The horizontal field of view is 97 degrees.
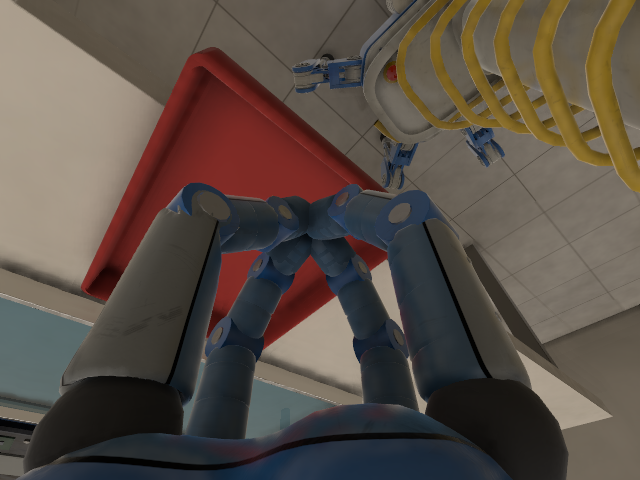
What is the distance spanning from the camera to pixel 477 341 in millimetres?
47

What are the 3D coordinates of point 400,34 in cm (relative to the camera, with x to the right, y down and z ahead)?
(17.8, -45.4, 62.4)

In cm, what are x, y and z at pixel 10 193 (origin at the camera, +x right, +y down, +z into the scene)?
(-37.2, -5.6, 33.9)

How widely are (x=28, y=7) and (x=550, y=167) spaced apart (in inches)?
59.53

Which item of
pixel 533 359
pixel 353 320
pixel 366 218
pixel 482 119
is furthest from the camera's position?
pixel 533 359

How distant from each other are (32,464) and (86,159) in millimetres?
376

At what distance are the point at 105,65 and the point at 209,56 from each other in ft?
0.39

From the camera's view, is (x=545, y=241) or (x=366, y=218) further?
(x=545, y=241)

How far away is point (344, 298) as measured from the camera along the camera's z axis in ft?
0.42

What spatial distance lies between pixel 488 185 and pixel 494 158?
39.3 cm

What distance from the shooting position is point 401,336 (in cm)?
12.2

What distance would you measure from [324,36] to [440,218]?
3.291ft

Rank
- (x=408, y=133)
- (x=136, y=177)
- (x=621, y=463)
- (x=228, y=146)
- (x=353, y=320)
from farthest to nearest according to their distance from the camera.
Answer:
(x=621, y=463)
(x=408, y=133)
(x=228, y=146)
(x=136, y=177)
(x=353, y=320)

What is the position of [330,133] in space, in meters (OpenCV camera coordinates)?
(0.039, -0.398, 1.055)

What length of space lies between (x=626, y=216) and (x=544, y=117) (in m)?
0.77

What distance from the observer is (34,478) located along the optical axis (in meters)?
0.03

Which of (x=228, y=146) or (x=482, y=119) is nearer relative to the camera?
(x=228, y=146)

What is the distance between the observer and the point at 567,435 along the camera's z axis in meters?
1.74

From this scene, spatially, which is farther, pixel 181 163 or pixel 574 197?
pixel 574 197

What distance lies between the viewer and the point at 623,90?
316 mm

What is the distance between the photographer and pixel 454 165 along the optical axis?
1.15 m

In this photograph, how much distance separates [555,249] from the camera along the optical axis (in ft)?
4.79

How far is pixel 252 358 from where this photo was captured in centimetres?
11.2
